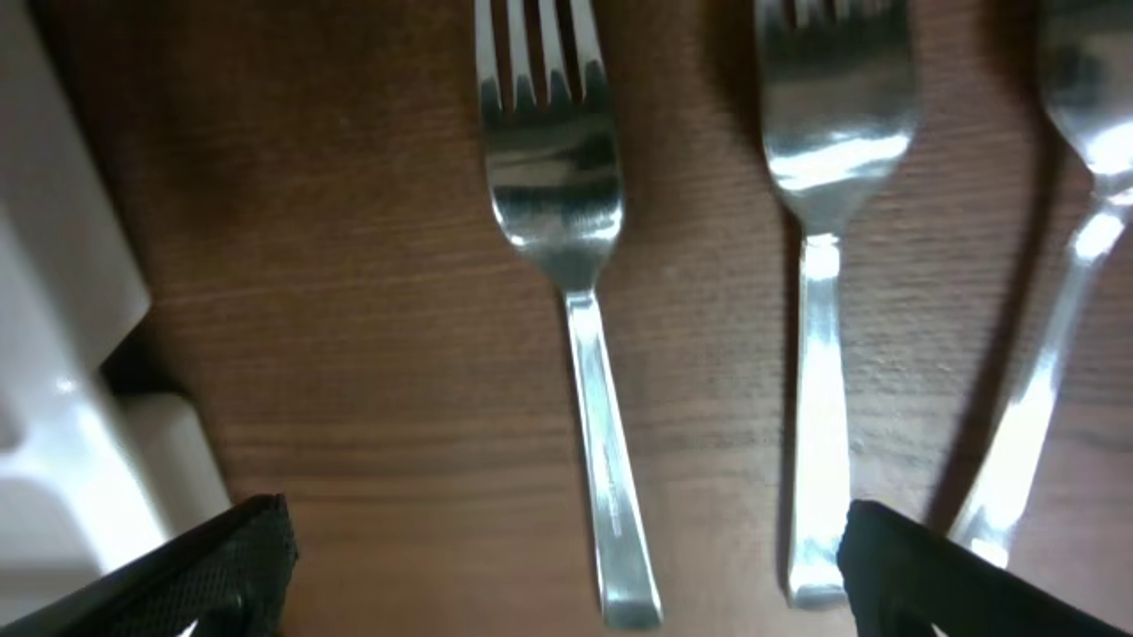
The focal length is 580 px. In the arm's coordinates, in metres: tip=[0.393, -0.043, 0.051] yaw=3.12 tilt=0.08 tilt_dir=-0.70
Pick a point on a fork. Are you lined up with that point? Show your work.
Fork: at (836, 55)
Where the gripper would land: (574, 373)
Error right in the image ≈ 0.046 m
Error up in the image ≈ 0.073 m
Image right, in the arm's axes = (cos(yaw), sin(yaw)) = (cos(3.12), sin(3.12)) = (-1.000, 0.022)
Image up, in the arm's axes = (-sin(yaw), cos(yaw)) = (-0.022, -1.000)
Move = error right × image right + error up × image up = 0.046 × (-1.000, 0.022) + 0.073 × (-0.022, -1.000) = (-0.048, -0.072) m
Target = tip + move = (0.393, -0.043) + (-0.048, -0.072) = (0.345, -0.115) m
Distance to move = √((-0.048)² + (-0.072)²) = 0.087 m
Lined up (within 0.02 m)? 0.087 ≥ 0.02, so no
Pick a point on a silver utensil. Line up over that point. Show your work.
Silver utensil: at (1094, 71)
Where the gripper would land: (574, 373)
Error right in the image ≈ 0.098 m
Error up in the image ≈ 0.071 m
Image right, in the arm's axes = (cos(yaw), sin(yaw)) = (cos(3.12), sin(3.12)) = (-1.000, 0.022)
Image up, in the arm's axes = (-sin(yaw), cos(yaw)) = (-0.022, -1.000)
Move = error right × image right + error up × image up = 0.098 × (-1.000, 0.022) + 0.071 × (-0.022, -1.000) = (-0.100, -0.069) m
Target = tip + move = (0.393, -0.043) + (-0.100, -0.069) = (0.293, -0.112) m
Distance to move = √((-0.100)² + (-0.069)²) = 0.121 m
Lined up already (within 0.02 m)? 0.121 ≥ 0.02, so no
